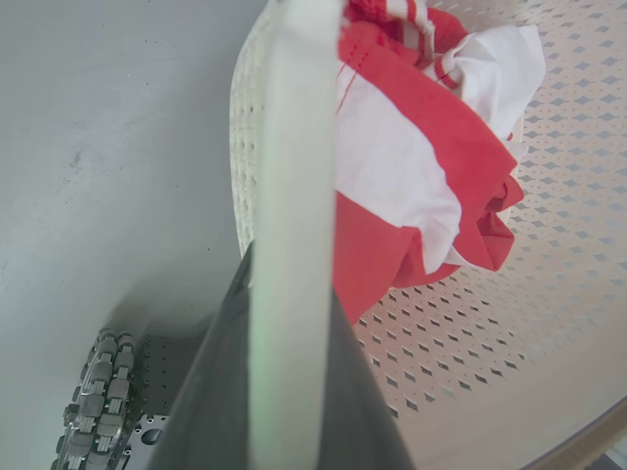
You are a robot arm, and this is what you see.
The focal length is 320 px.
Seen from the camera, of point <123, 364> and point <51, 406> the further one is point <51, 406>.
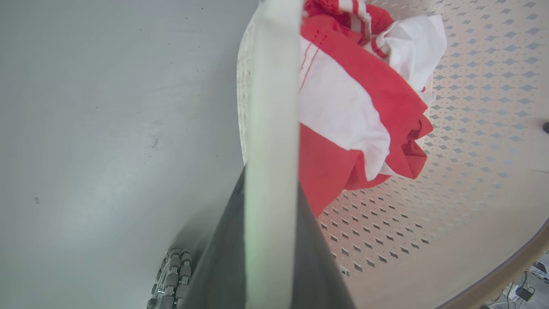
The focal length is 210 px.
Seen from the camera, of point <124, 126> and point <157, 224> the further one is point <157, 224>.
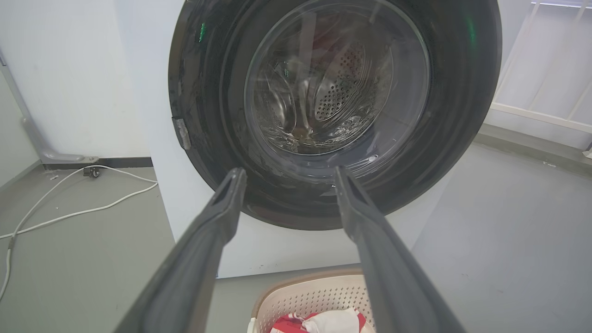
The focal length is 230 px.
Seen from the camera, of point <224, 96> and point <340, 276> the further one is point <340, 276>.
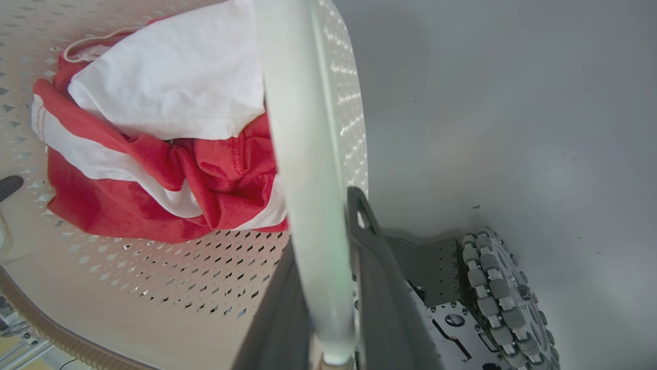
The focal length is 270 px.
Seen from the camera, of point <438, 183> and point <477, 16> the further one is point <438, 183>.
